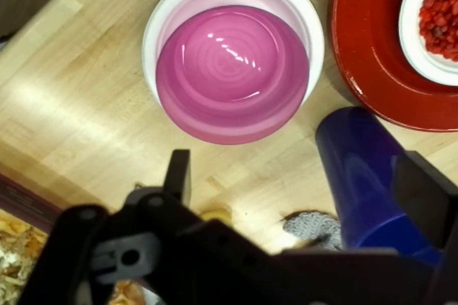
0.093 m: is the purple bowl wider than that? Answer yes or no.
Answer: Yes
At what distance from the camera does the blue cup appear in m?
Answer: The camera sees the blue cup at a depth of 0.308 m.
